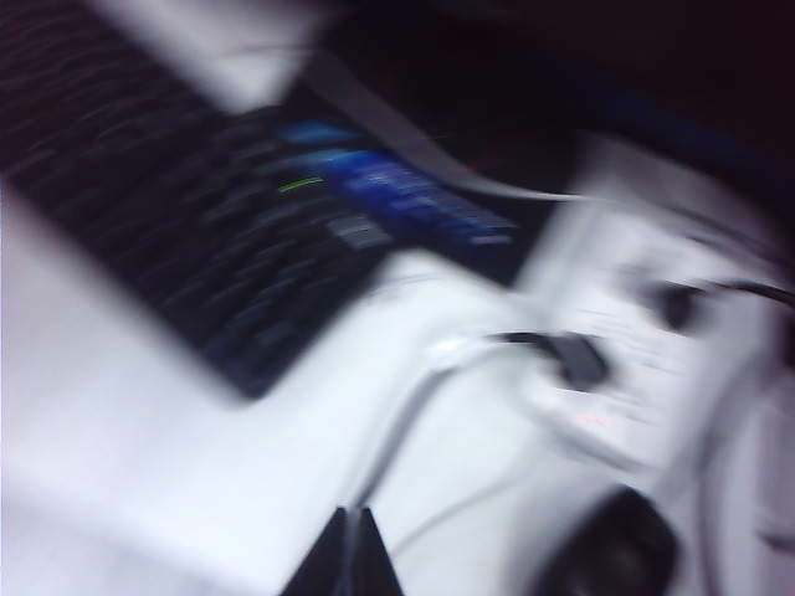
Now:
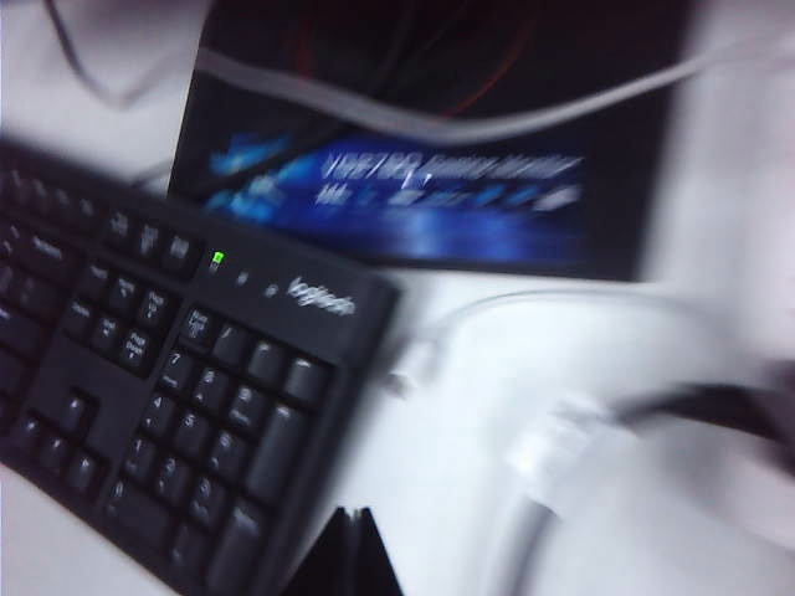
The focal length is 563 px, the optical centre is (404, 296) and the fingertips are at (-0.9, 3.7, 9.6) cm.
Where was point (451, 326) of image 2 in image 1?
[408, 281]
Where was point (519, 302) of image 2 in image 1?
[448, 283]
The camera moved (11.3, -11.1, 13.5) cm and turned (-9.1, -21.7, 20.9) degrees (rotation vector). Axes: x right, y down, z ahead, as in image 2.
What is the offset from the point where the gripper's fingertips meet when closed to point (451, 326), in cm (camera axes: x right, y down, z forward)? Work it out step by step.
Match in image 1: (408, 281)
Lens distortion: small
Corrected for the turn = (408, 281) rotated by (9.1, 21.7, -20.9) degrees = (606, 145)
Disparity in y = 145 − 326 = -181 px
Pixels from centre = 145 − 296 = -151 px
Depth = (focal length × move down − pixels from centre × move ahead) ÷ disparity = (563 × (-11.1) − (-151) × 13.5) ÷ (-181) = (-6249.3 − (-2038.5)) ÷ (-181) = -4210.8 ÷ (-181) = 23.3 cm
Right of the camera = (x − centre x) × depth ÷ focal length = (451 − 404) × 23.3 ÷ 563 = 1.9 cm
Down from the camera = (y − centre y) × depth ÷ focal length = (326 − 296) × 23.3 ÷ 563 = 1.2 cm
From the fingertips = (right, down, depth) − fingertips = (1.9, 1.2, 23.3) − (-0.9, 3.7, 9.6) = (2.8, -2.5, 13.7) cm
Between the fingers? no
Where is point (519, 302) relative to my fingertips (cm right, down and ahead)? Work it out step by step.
Match in image 1: (448, 283)
Lens distortion: small
Corrected for the turn = (448, 283) rotated by (9.1, 21.7, -20.9) degrees = (652, 128)
Disparity in y = 128 − 302 = -174 px
Pixels from centre = 128 − 296 = -168 px
Depth = (focal length × move down − pixels from centre × move ahead) ÷ disparity = (563 × (-11.1) − (-168) × 13.5) ÷ (-174) = (-6249.3 − (-2268)) ÷ (-174) = -3981.3 ÷ (-174) = 22.9 cm
Right of the camera = (x − centre x) × depth ÷ focal length = (519 − 404) × 22.9 ÷ 563 = 4.7 cm
Down from the camera = (y − centre y) × depth ÷ focal length = (302 − 296) × 22.9 ÷ 563 = 0.2 cm
From the fingertips = (right, down, depth) − fingertips = (4.7, 0.2, 22.9) − (-0.9, 3.7, 9.6) = (5.6, -3.5, 13.3) cm
Between the fingers? no
